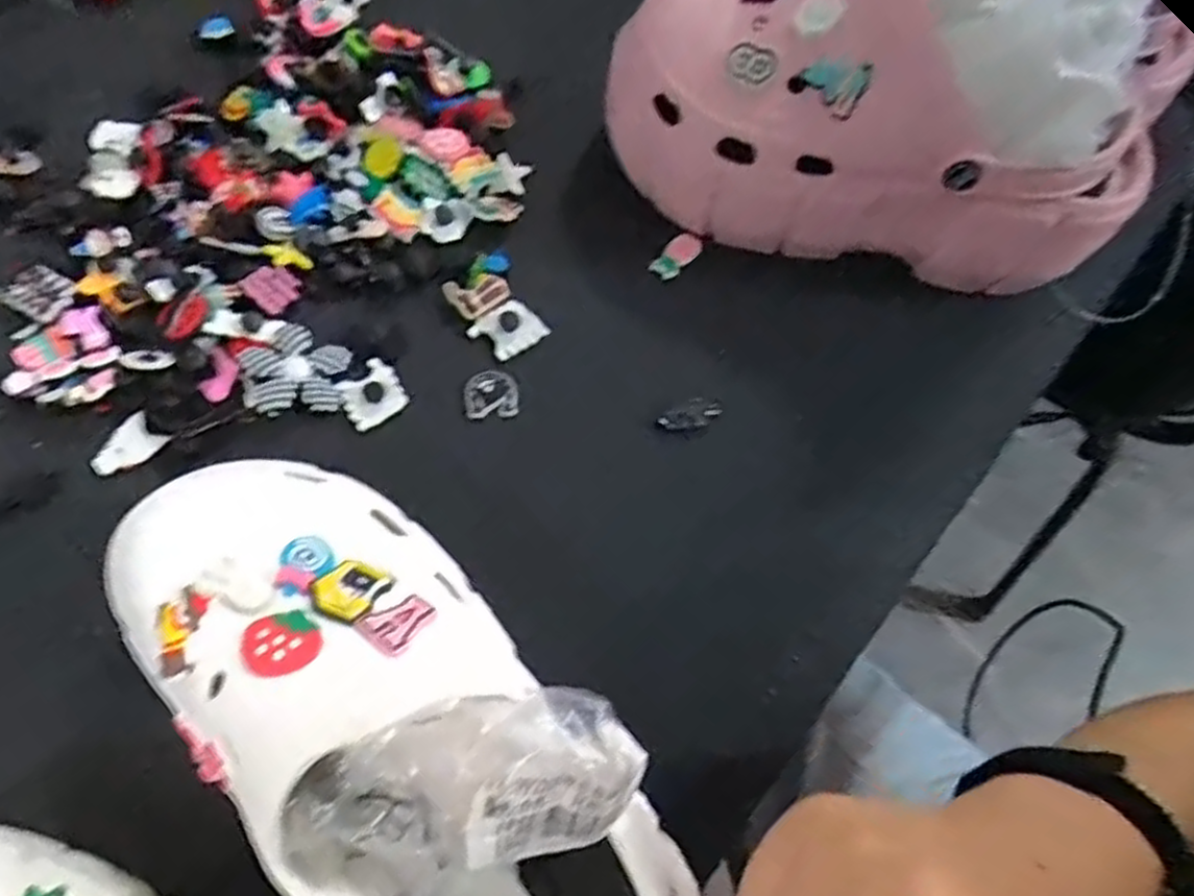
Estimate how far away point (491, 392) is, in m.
0.399
